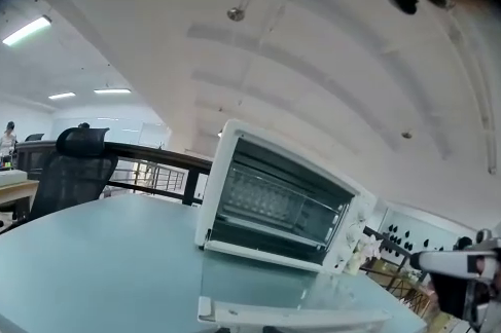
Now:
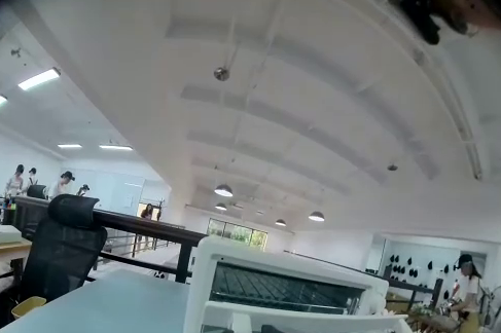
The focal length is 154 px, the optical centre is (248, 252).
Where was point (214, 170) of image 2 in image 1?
[219, 112]
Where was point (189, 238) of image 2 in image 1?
[199, 166]
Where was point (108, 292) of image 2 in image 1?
[122, 204]
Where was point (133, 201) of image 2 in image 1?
hidden
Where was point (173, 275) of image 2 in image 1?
[179, 200]
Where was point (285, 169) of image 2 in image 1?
[295, 117]
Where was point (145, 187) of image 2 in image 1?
[143, 132]
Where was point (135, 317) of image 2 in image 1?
[150, 217]
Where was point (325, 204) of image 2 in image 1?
[333, 159]
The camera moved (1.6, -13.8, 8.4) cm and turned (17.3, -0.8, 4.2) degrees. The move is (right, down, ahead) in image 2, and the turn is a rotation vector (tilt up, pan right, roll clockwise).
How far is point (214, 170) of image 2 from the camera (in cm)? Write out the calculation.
Same point in image 1: (219, 112)
Lens distortion: too large to triangulate
Estimated depth ≈ 464.9 cm
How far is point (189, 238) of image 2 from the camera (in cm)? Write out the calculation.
Same point in image 1: (199, 166)
Lens distortion: too large to triangulate
Estimated depth ≈ 78.4 cm
